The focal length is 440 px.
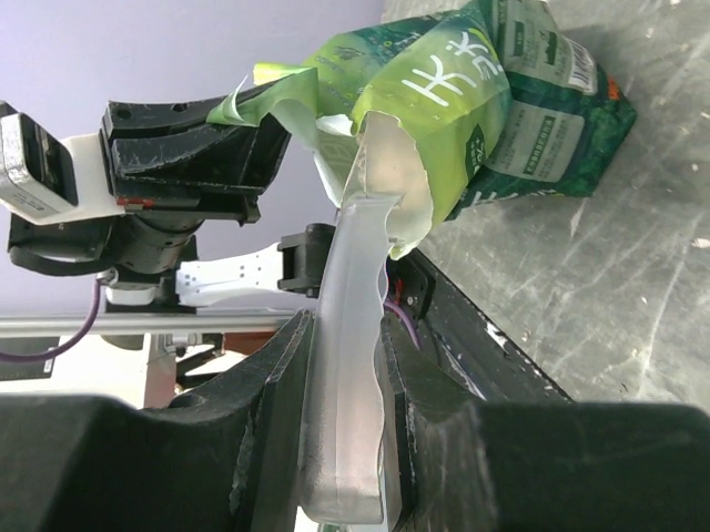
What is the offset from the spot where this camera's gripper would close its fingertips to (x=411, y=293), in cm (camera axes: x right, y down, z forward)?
(6.3, 1.7, 38.3)

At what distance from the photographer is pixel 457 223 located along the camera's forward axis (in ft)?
1.51

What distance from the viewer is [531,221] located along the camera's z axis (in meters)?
0.35

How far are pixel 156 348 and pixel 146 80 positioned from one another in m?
0.56

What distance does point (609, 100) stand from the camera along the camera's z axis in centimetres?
26.2

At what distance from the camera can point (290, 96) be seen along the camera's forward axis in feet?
0.77

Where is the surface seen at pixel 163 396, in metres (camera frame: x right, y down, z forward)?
(-0.430, 0.286, 0.933)

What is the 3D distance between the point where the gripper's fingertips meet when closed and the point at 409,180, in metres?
0.07

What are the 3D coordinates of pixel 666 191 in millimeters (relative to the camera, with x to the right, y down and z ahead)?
(175, -42, 249)

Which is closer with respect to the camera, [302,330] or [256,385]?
[256,385]

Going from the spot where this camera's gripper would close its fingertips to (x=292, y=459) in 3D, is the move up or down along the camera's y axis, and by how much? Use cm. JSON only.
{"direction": "down", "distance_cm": 2.6}

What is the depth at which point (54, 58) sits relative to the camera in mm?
615

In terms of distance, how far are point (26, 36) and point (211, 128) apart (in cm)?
54.7

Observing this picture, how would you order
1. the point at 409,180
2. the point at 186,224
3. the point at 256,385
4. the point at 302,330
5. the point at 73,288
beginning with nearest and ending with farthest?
1. the point at 256,385
2. the point at 302,330
3. the point at 409,180
4. the point at 186,224
5. the point at 73,288

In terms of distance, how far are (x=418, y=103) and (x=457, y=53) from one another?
46 mm

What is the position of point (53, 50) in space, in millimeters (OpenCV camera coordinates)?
(-438, -302, 611)

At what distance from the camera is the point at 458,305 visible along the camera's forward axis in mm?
449

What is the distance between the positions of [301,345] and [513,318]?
0.982 ft

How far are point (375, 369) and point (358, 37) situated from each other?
21.8 cm

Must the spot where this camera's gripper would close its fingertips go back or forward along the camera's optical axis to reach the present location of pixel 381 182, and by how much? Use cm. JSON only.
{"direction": "forward", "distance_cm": 3.5}

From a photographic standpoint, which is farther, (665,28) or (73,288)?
(73,288)

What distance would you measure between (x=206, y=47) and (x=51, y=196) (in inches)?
21.04

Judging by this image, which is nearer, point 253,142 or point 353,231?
point 353,231

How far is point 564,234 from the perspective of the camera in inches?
12.65

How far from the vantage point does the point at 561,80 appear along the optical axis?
9.97 inches

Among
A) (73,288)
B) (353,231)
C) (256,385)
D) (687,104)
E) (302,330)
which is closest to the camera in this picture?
(256,385)

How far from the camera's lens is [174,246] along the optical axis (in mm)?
340
